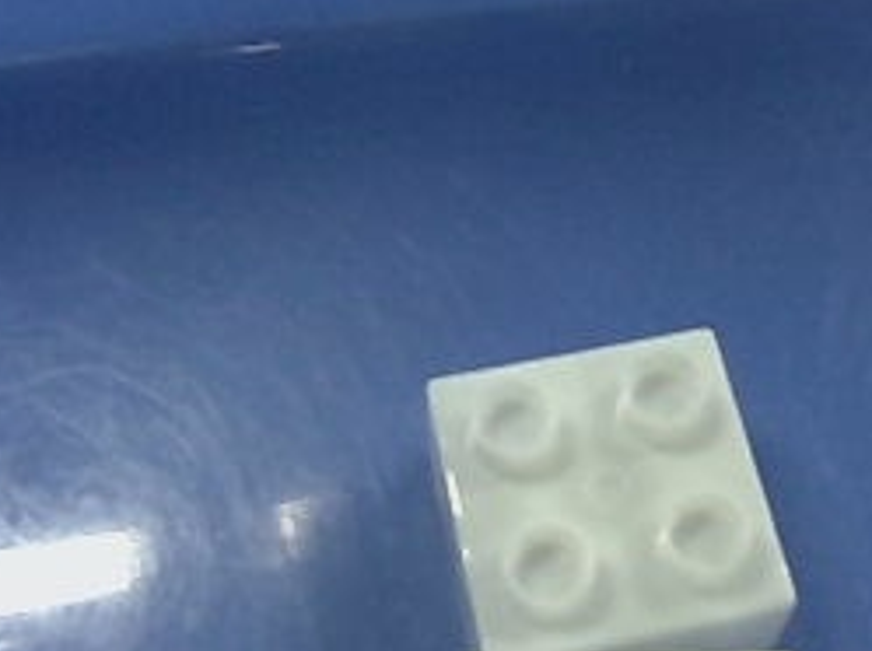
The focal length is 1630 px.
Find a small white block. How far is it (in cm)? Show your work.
Pixel: (611, 512)
Edges: (457, 539), (756, 483)
Size in pixels = sqrt((756 - 457)**2 + (539 - 483)**2) = 304 px
Real size ~ 3.1 cm
Distance = focal length * real size / size in pixels = 1630 * 3.1 / 304 = 16.6 cm
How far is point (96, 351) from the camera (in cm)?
19.7
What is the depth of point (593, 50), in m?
0.219
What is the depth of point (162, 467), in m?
0.189
